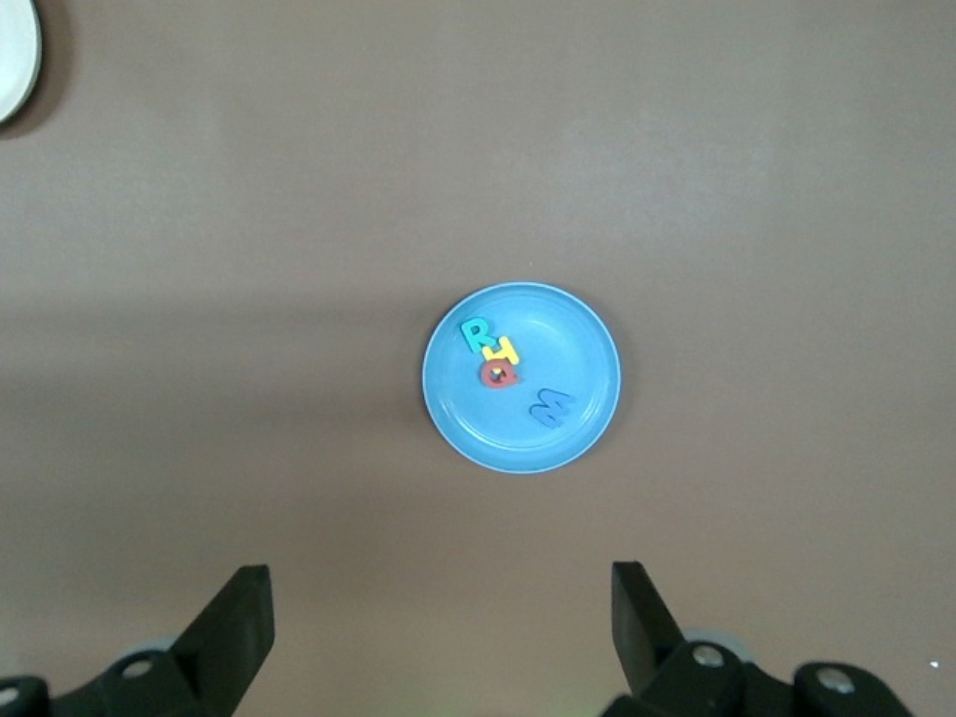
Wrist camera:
Q1. Give me the width of the blue plate, please. In mm, please. Use a full sentence.
A1. The width across the blue plate works out to 198 mm.

Q2. Could you estimate how far the blue plate is from the camera (mm)? Use a full sentence.
A2. The camera depth at the blue plate is 596 mm.

